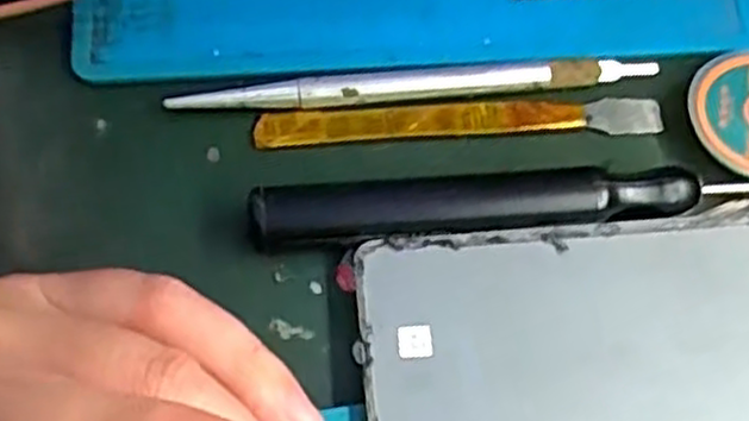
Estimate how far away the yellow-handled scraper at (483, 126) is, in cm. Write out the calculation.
Edge pixels: (253, 129), (662, 116)
Actual span parallel to the image plane ≈ 12.0 cm
Span in pixels = √((662 − 253)² + (129 − 116)²) = 409 px
Focal length ≈ 860 px
Depth = focal length × actual span / span in pixels = 860 × 12.0 / 409 = 25.2 cm
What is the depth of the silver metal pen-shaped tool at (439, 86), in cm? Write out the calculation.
Edge pixels: (164, 105), (658, 67)
Actual span parallel to the image plane ≈ 14.6 cm
Span in pixels = √((658 − 164)² + (105 − 67)²) = 495 px
Depth = focal length × actual span / span in pixels = 860 × 14.6 / 495 = 25.4 cm
